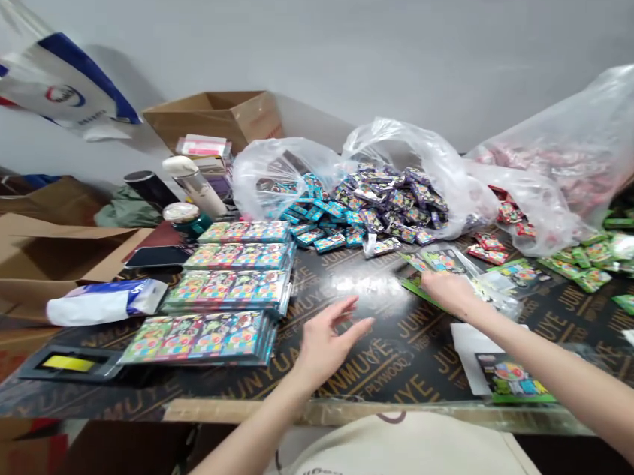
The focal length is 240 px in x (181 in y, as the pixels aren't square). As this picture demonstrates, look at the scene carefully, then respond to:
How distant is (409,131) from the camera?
559 millimetres

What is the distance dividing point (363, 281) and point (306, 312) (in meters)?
0.150

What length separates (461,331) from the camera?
41.4 centimetres

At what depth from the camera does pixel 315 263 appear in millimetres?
606

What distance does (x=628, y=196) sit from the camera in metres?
0.506

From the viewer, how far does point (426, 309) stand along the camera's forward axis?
1.541ft

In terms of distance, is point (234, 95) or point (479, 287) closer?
point (479, 287)

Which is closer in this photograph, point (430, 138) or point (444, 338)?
point (444, 338)

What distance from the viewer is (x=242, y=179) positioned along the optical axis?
0.598 metres

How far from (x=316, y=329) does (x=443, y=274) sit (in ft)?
0.806

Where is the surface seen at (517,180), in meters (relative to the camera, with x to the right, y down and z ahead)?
(0.471, -0.178, 0.485)

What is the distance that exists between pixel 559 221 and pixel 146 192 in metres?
0.994

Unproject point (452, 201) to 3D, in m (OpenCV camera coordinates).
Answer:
(0.350, -0.122, 0.558)

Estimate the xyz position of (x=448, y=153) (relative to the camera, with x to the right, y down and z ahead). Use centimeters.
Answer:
(32.2, -27.3, 52.9)

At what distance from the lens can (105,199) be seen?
162.9 cm

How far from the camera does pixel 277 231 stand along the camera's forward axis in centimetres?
56.1

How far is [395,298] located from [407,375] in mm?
176

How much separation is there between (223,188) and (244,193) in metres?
0.195

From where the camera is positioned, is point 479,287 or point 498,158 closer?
point 479,287

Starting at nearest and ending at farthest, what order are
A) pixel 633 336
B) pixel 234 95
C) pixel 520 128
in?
pixel 633 336 → pixel 520 128 → pixel 234 95

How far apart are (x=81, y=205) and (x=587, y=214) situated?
2222mm

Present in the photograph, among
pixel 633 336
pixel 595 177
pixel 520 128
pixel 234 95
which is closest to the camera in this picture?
pixel 633 336

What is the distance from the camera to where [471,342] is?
0.399 m
